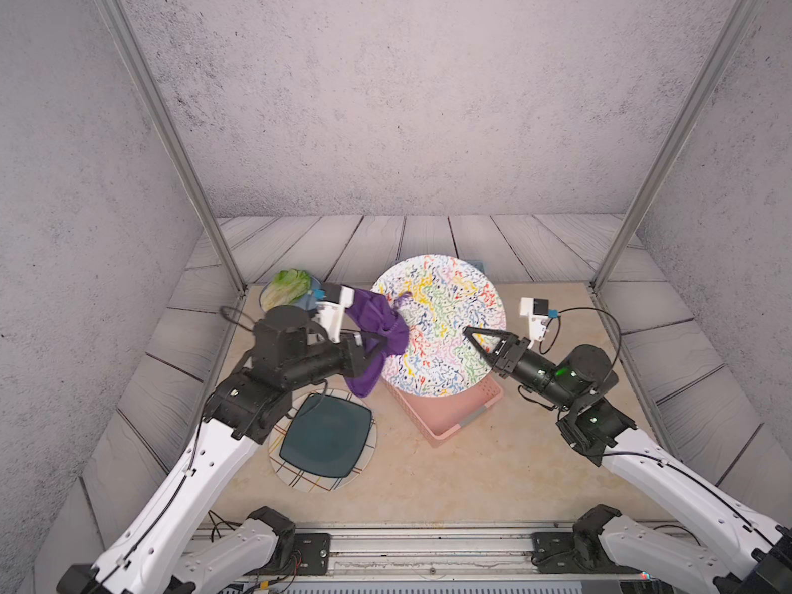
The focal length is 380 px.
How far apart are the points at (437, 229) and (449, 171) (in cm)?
17.8
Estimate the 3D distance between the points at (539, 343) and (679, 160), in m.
0.670
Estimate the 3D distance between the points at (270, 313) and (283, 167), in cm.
61.6
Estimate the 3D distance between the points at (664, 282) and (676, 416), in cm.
33.5
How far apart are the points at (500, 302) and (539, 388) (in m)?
0.158
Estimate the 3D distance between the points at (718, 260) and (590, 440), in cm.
56.3
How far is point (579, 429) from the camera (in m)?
0.559
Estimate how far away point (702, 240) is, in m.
0.846
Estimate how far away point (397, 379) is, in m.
0.648
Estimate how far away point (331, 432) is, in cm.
89.0
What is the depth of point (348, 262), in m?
1.205
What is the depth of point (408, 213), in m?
1.076
